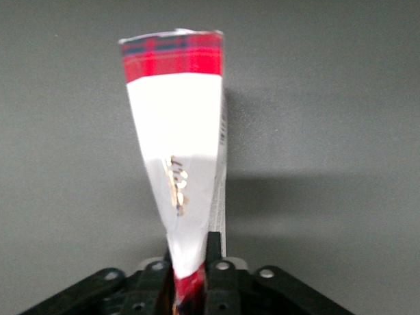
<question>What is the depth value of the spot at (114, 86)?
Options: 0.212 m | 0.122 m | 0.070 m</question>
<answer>0.212 m</answer>
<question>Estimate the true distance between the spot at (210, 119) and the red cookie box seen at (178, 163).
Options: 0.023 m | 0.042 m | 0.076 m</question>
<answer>0.023 m</answer>
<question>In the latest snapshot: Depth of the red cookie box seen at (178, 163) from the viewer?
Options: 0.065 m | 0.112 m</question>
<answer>0.112 m</answer>
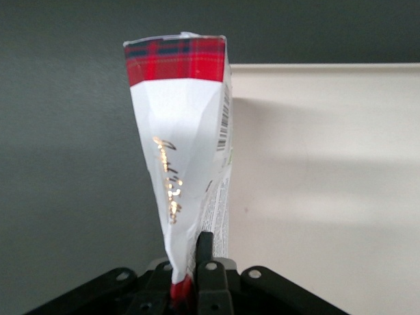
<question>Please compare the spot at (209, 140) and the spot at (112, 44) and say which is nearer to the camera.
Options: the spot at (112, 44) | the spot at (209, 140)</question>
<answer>the spot at (209, 140)</answer>
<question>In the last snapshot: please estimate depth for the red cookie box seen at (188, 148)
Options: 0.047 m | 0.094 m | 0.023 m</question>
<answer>0.094 m</answer>
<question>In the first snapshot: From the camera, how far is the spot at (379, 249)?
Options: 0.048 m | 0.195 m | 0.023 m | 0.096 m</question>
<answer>0.195 m</answer>
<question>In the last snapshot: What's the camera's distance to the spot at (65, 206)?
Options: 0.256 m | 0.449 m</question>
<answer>0.256 m</answer>
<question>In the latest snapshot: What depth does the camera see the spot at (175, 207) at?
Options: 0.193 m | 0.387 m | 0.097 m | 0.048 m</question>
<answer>0.097 m</answer>
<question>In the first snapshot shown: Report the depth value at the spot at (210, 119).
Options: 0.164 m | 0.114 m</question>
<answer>0.114 m</answer>
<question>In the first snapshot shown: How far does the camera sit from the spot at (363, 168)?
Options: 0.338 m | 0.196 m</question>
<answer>0.196 m</answer>
